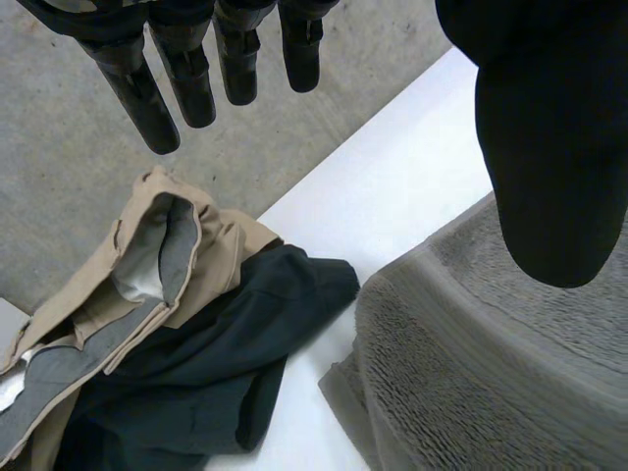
distance camera the spot at pixel (x=164, y=288)
I'd estimate 0.286 m.

Compute the depth of the spot at pixel (x=443, y=201) in camera coordinates.
Approximately 0.340 m.

Now determine: the spot at pixel (x=115, y=361) or the spot at pixel (x=410, y=123), which is farther from the camera?
That's the spot at pixel (x=410, y=123).

Distance of the spot at pixel (x=107, y=341) from the lens?
Its depth is about 0.261 m.

